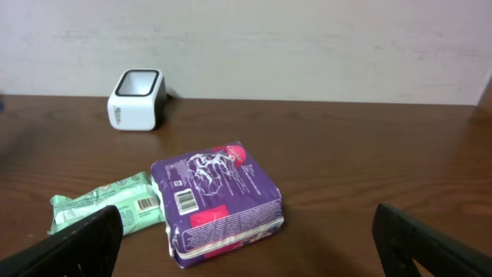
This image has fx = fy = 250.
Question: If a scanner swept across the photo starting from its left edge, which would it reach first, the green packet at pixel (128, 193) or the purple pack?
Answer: the green packet

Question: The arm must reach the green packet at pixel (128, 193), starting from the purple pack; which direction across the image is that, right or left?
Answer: left

